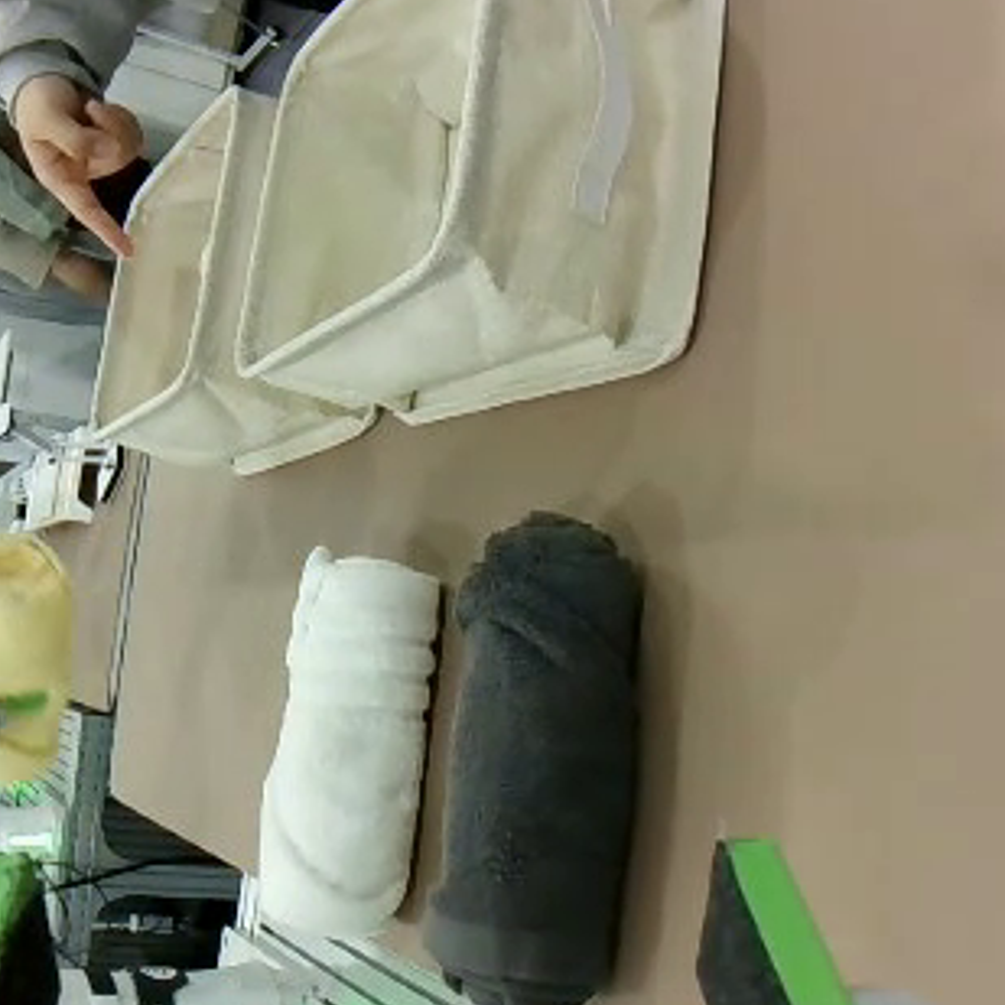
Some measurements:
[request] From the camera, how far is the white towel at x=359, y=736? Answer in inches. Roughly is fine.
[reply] 25
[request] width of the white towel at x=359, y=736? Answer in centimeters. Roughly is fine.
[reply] 8
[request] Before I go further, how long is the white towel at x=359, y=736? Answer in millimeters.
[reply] 209
